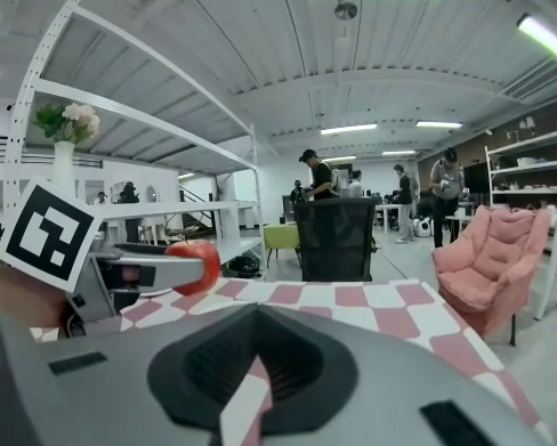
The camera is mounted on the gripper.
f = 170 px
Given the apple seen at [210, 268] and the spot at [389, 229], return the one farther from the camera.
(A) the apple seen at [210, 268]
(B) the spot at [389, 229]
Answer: (B) the spot at [389, 229]
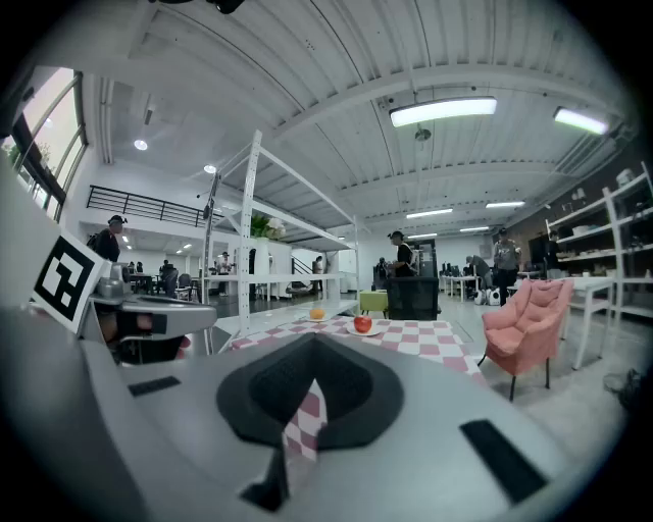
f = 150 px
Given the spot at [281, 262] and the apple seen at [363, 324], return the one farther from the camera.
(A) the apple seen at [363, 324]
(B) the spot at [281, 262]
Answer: (B) the spot at [281, 262]
